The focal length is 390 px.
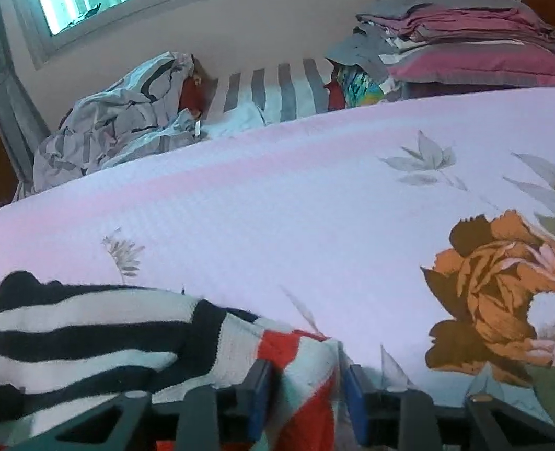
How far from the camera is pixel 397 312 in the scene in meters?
0.182

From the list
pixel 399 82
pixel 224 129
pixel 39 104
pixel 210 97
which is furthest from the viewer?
pixel 39 104

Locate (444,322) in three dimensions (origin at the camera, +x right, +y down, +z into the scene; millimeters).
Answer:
(81, 45, 171)

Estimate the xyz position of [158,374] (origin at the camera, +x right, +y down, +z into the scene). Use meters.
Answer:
(-0.051, 0.060, 0.147)

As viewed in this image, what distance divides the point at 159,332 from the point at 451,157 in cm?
23.3

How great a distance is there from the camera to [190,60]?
1.370 meters

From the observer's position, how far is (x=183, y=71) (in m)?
1.313

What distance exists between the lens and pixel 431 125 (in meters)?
0.309

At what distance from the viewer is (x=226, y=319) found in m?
0.159

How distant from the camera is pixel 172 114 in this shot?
4.053 ft

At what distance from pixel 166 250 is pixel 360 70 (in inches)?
34.29

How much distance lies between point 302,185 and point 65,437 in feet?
0.779

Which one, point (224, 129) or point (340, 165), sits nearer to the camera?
point (340, 165)

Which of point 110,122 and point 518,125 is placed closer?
point 518,125

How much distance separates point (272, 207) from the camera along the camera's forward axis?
0.889ft

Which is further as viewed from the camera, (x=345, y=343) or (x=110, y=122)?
(x=110, y=122)

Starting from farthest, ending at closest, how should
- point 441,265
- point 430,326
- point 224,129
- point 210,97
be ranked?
point 210,97 → point 224,129 → point 441,265 → point 430,326

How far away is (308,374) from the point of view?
132 millimetres

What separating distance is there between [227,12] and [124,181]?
4.673 feet

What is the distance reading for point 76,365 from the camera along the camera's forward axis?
15.5 centimetres

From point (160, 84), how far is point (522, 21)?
1.126 m

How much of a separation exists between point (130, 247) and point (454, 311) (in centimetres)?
22.6

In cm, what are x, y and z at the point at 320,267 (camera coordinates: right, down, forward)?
(2.4, 2.4, 21.8)
